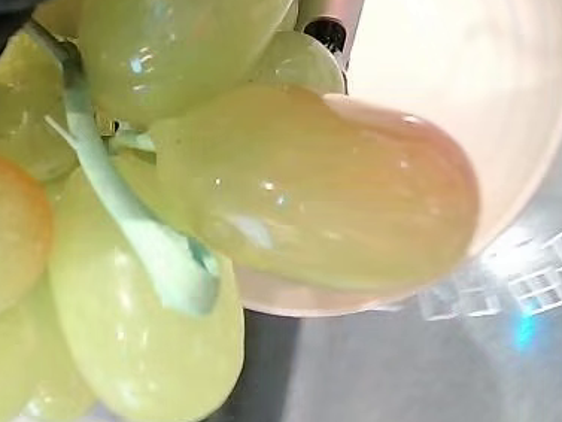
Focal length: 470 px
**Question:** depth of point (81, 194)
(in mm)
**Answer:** 76mm

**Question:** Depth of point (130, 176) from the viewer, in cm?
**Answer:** 7.4cm

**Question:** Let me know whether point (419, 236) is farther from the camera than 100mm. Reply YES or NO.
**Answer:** NO

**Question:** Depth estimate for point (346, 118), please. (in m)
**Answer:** 0.073m

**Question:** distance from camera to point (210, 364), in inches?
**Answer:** 3.5in

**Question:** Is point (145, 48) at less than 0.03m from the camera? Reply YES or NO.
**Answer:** NO

